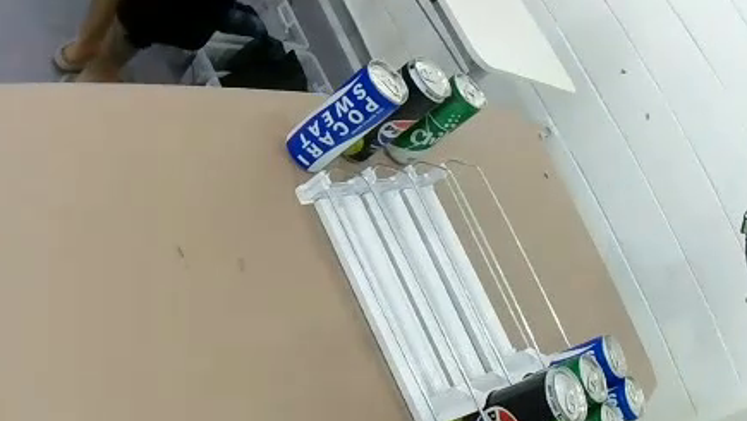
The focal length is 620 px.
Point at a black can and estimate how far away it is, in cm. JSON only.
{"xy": [430, 88], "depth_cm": 61.9}
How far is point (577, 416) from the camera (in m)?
0.520
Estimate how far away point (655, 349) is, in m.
2.037
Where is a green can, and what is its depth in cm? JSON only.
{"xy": [464, 105], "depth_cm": 68.6}
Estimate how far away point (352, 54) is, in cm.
268.2
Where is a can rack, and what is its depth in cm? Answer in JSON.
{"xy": [433, 320], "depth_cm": 66.9}
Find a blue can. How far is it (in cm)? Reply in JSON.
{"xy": [376, 90], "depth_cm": 55.3}
